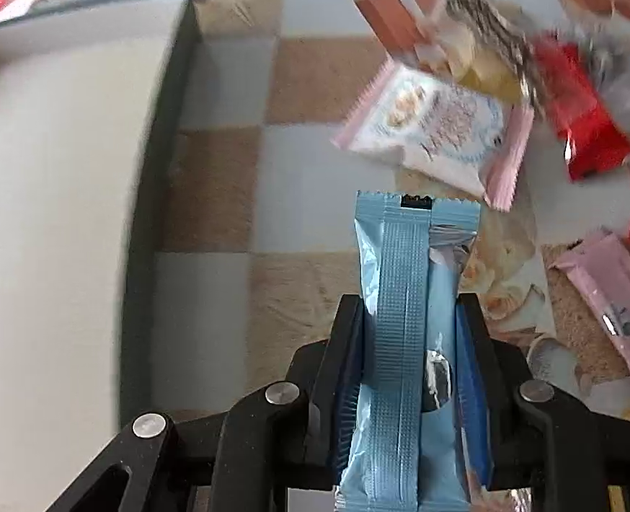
[request] Can you tell me which is farther away, pixel column 158, row 78 or pixel column 443, row 221?
[reply] pixel column 158, row 78
[request] Compute the depth of pixel column 263, row 29 in camera coordinates. (Unit: centimeters) Just the number.
[reply] 23.9
[request] Can you tell how far pixel column 578, row 414 is from the camera in centimeters? Just the number.
[reply] 6.4
[request] does the camera sit more than 10 cm from pixel column 337, row 32
[reply] yes
